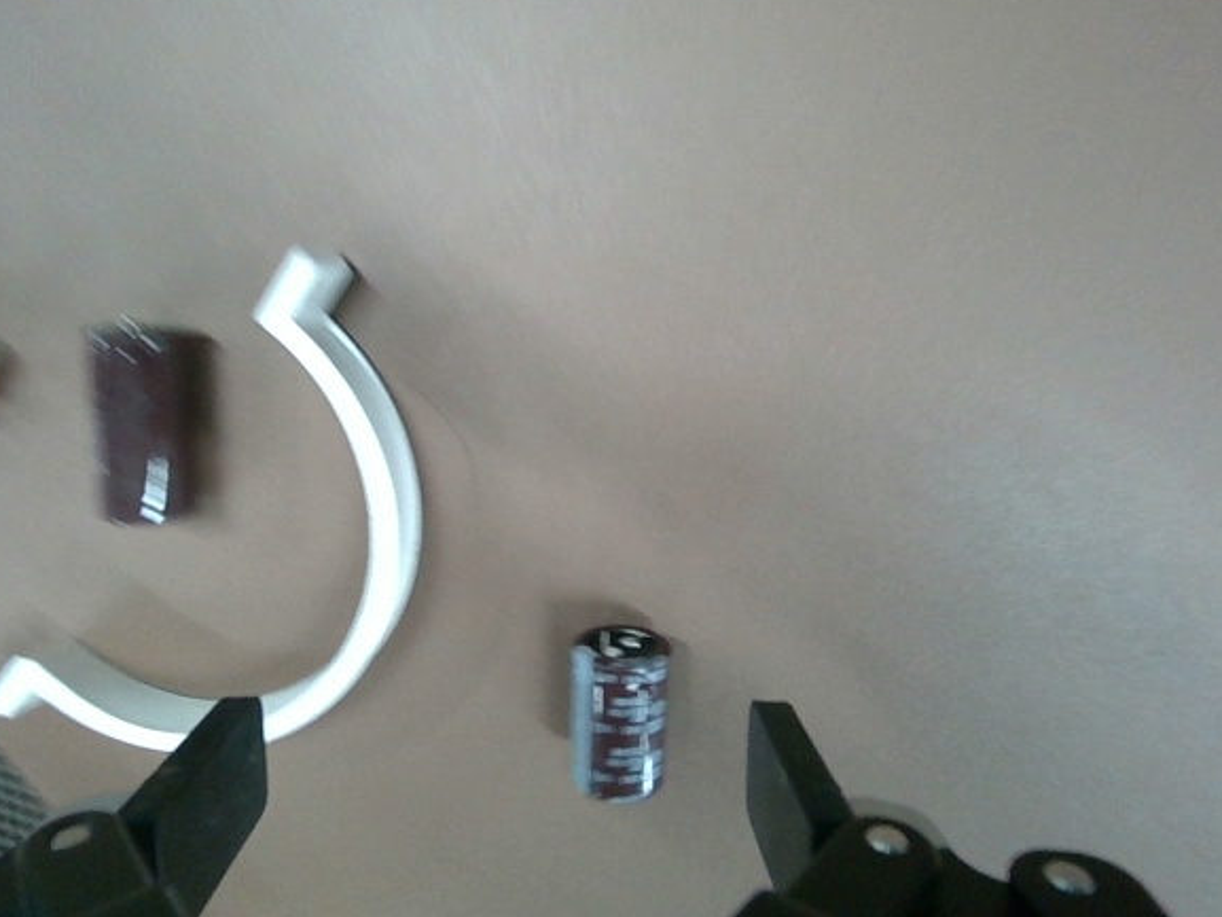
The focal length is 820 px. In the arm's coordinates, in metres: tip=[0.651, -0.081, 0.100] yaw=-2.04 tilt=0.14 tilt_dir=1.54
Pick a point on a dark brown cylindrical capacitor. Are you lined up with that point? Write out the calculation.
Dark brown cylindrical capacitor: at (619, 663)
Where the gripper would land: (566, 576)
Gap right in the picture ≈ 0.018 m
Gap up in the picture ≈ -0.021 m
Picture right, in the arm's axes = (cos(yaw), sin(yaw)) = (cos(-2.04), sin(-2.04)) = (-0.452, -0.892)
Picture up, in the arm's axes = (-sin(yaw), cos(yaw)) = (0.892, -0.452)
Move = gap right × picture right + gap up × picture up = 0.018 × (-0.452, -0.892) + (-0.021) × (0.892, -0.452) = (-0.027, -0.007) m
Target = tip + move = (0.651, -0.081) + (-0.027, -0.007) = (0.624, -0.088) m
Distance to move = √((-0.027)² + (-0.007)²) = 0.028 m
Lined up (within 0.02 m)? 0.028 ≥ 0.02, so no
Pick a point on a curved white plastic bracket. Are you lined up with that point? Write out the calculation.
Curved white plastic bracket: at (87, 689)
Where the gripper would land: (566, 576)
Gap right in the picture ≈ -0.168 m
Gap up in the picture ≈ -0.040 m
Picture right, in the arm's axes = (cos(yaw), sin(yaw)) = (cos(-2.04), sin(-2.04)) = (-0.452, -0.892)
Picture up, in the arm's axes = (-sin(yaw), cos(yaw)) = (0.892, -0.452)
Move = gap right × picture right + gap up × picture up = -0.168 × (-0.452, -0.892) + (-0.040) × (0.892, -0.452) = (0.040, 0.168) m
Target = tip + move = (0.651, -0.081) + (0.040, 0.168) = (0.691, 0.087) m
Distance to move = √(0.040² + 0.168²) = 0.173 m
Lined up (within 0.02 m)? 0.173 ≥ 0.02, so no
